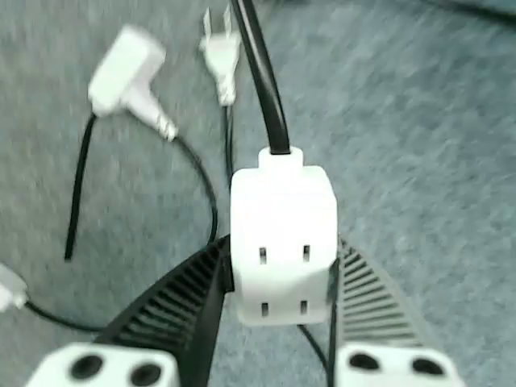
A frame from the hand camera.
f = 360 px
How long is it, the white socket block at <282, 214>?
Answer:
approximately 2.2 inches
Is the white socket block at <282, 214> more than 0.61 inches wide, edge to edge? True or false?
Answer:
true
